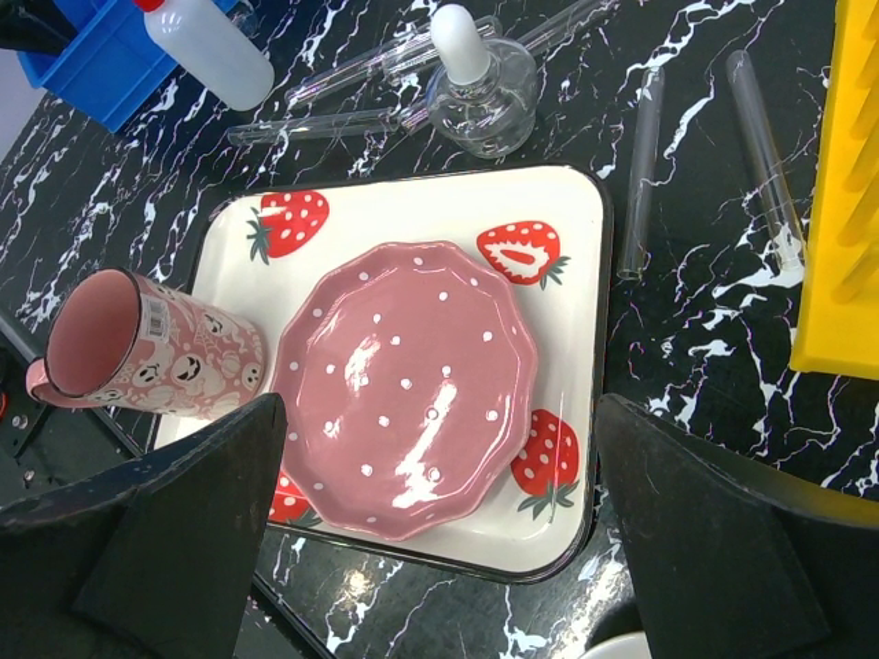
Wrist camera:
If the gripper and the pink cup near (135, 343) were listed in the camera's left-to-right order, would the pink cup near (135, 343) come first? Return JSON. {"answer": "yes"}
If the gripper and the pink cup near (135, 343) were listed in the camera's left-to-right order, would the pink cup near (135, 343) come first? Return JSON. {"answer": "yes"}
